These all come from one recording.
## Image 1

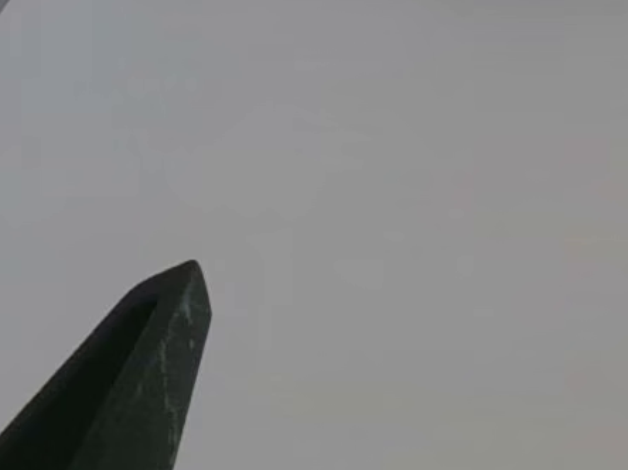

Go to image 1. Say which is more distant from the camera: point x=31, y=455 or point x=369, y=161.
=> point x=369, y=161
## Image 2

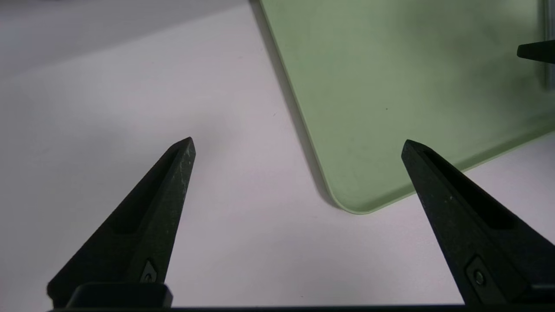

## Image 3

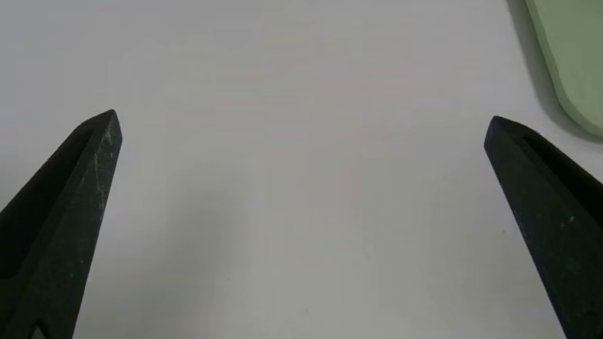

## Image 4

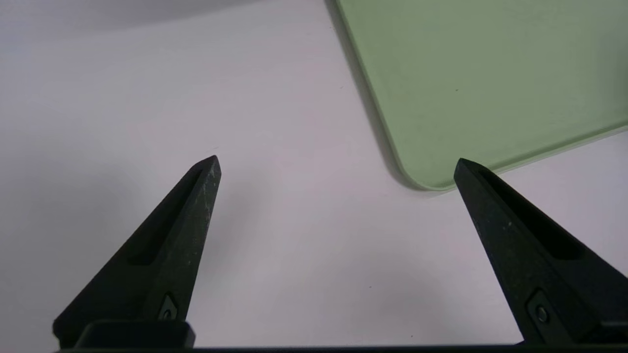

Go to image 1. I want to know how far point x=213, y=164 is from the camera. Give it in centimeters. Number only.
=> 33.3
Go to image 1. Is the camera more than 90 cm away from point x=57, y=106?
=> No
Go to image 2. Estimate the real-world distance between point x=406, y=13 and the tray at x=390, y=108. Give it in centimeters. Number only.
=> 10.0
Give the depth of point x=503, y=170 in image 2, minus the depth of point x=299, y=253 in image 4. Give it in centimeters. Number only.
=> 4.6
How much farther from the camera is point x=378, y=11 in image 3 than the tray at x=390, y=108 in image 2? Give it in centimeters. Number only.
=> 4.8
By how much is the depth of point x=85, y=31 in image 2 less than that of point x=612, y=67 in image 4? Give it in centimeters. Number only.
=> 9.2
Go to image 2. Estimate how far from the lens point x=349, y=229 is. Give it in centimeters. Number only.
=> 27.4
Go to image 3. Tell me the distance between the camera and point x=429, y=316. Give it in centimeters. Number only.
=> 25.4
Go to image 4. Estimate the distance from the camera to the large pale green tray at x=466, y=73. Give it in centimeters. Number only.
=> 30.7
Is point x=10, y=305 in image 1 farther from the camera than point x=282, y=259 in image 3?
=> Yes
